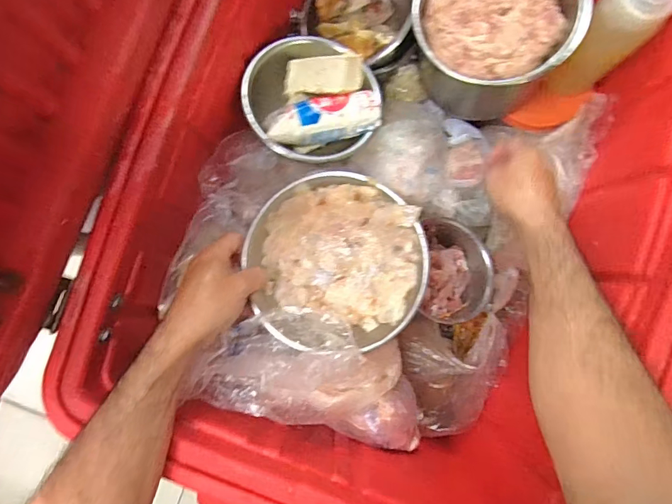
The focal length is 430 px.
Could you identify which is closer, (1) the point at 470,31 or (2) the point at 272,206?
(2) the point at 272,206

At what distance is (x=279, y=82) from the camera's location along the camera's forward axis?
0.496 metres

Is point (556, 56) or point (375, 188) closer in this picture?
point (375, 188)

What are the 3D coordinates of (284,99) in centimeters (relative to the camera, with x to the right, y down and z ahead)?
(-6.0, -17.5, 49.3)

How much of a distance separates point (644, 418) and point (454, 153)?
359 mm

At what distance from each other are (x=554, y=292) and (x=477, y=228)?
0.761ft

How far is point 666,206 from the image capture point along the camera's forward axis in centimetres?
40.6

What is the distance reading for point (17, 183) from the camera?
0.980 ft

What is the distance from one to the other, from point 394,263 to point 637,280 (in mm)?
215

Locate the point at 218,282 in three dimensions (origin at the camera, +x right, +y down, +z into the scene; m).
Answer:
(-0.101, 0.026, 0.363)

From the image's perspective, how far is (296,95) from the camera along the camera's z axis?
1.596ft

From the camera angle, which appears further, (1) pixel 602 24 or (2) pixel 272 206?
(1) pixel 602 24

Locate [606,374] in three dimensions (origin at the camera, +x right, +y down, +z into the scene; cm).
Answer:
(18.2, 8.3, 30.6)

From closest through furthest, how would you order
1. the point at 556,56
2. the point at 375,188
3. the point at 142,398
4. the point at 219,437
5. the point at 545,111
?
the point at 142,398
the point at 219,437
the point at 375,188
the point at 556,56
the point at 545,111

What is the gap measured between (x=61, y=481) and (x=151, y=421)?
6.7 cm

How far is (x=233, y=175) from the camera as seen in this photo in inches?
18.15

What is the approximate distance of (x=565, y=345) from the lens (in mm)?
333

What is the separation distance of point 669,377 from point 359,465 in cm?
27.2

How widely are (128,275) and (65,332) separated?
0.070 metres

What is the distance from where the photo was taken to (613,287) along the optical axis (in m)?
0.432

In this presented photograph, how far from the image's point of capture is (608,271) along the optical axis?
1.463ft

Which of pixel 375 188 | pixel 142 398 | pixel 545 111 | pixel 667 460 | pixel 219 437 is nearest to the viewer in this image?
pixel 667 460

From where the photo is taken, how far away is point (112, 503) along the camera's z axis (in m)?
0.293
